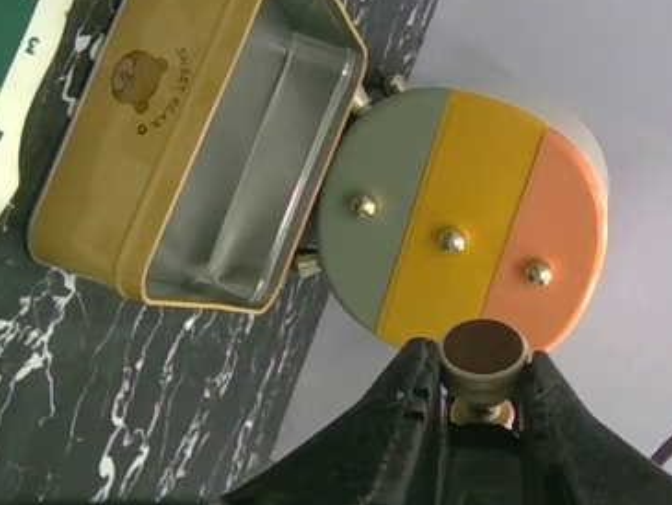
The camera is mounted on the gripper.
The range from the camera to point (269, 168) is 21.3 inches.
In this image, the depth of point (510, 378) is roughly 5.3 inches.
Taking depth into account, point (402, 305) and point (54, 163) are 14.2 inches apart.
